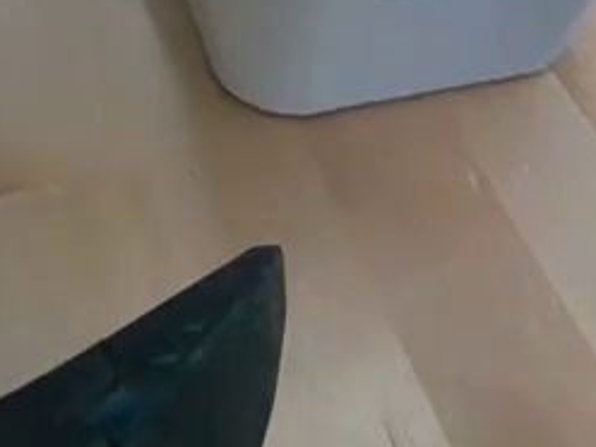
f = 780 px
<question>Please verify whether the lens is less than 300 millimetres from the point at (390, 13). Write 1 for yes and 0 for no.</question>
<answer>1</answer>
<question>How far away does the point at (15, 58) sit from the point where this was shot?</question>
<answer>Approximately 243 millimetres</answer>
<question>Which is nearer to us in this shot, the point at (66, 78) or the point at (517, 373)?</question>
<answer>The point at (517, 373)</answer>
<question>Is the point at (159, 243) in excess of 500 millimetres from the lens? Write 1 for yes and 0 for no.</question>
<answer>0</answer>
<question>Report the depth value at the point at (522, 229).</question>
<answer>Approximately 219 millimetres</answer>
